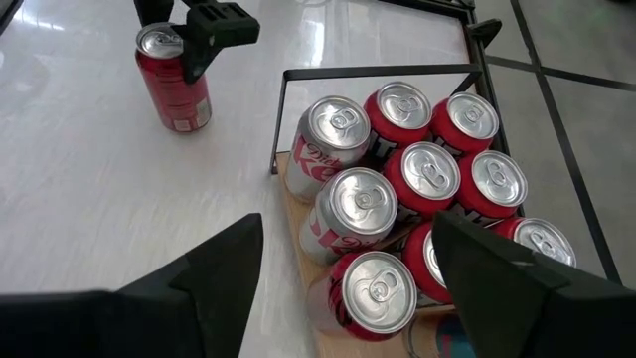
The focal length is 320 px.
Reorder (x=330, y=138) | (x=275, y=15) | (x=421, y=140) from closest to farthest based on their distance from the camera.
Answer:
(x=330, y=138) < (x=421, y=140) < (x=275, y=15)

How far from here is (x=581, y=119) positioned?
1891 millimetres

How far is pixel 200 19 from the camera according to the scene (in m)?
0.261

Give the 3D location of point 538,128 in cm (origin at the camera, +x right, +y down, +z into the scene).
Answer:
(122.7, -28.5, 178.3)

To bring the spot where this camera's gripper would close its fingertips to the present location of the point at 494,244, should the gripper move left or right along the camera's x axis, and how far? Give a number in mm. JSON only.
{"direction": "right", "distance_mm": 37}

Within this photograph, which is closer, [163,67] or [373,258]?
[373,258]

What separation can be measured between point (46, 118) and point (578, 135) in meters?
2.328

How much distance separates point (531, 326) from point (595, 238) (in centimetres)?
198.0

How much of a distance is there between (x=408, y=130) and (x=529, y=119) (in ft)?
6.216

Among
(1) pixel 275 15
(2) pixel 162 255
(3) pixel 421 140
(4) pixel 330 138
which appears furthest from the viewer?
(1) pixel 275 15

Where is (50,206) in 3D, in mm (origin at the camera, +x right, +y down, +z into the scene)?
(-302, 30, 361)

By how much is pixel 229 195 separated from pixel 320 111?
7.45 inches

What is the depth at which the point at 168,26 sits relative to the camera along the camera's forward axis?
0.322m

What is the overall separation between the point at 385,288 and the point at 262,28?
483 mm

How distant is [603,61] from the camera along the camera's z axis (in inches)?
86.44

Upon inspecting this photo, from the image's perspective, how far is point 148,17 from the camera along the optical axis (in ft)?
1.086

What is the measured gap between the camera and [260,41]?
53.1cm

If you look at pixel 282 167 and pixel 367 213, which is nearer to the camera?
pixel 367 213

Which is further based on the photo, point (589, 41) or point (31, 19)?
point (589, 41)

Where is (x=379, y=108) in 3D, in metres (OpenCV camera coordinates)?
(0.056, -0.064, 0.293)

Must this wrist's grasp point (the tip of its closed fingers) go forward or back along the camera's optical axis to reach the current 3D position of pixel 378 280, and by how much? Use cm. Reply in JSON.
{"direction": "forward", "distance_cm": 11.7}

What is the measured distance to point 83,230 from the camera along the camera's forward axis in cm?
35.8

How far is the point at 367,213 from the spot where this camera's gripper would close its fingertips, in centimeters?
14.0

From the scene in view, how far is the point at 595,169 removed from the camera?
1.741 m

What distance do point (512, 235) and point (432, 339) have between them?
0.114 metres

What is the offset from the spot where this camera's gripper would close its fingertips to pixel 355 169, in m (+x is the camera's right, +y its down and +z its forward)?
(0.020, -0.027, 0.151)

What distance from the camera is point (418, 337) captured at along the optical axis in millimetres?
308
